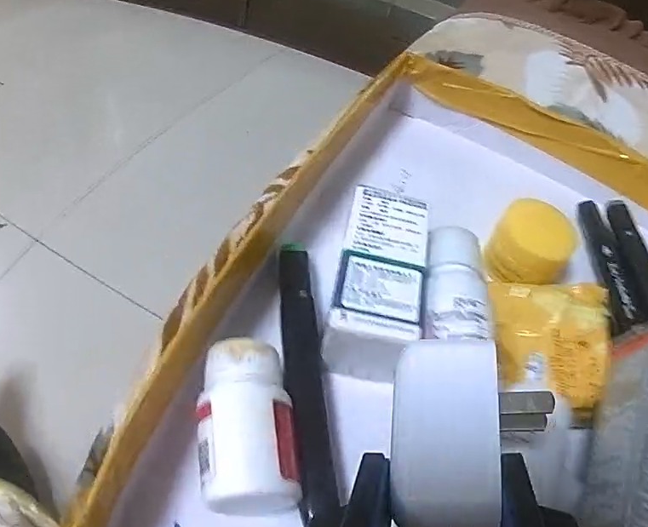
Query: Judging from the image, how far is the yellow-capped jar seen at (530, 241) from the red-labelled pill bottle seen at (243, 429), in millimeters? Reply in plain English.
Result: Straight-line distance, the yellow-capped jar seen at (530, 241) to the red-labelled pill bottle seen at (243, 429): 155 mm.
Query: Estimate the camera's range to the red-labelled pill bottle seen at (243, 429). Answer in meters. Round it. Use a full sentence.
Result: The red-labelled pill bottle seen at (243, 429) appears at a camera distance of 0.16 m.
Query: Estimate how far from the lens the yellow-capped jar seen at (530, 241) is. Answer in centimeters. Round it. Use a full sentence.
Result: In this image, the depth of the yellow-capped jar seen at (530, 241) is roughly 23 cm.
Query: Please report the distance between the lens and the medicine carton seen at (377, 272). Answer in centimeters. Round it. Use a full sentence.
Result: In this image, the depth of the medicine carton seen at (377, 272) is roughly 21 cm.
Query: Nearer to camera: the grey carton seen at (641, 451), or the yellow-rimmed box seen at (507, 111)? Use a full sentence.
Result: Of the grey carton seen at (641, 451) and the yellow-rimmed box seen at (507, 111), the lower depth value goes to the grey carton.
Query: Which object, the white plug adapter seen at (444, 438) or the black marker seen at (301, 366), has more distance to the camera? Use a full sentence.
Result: From the camera's viewpoint, the farther of the white plug adapter seen at (444, 438) and the black marker seen at (301, 366) is the black marker.
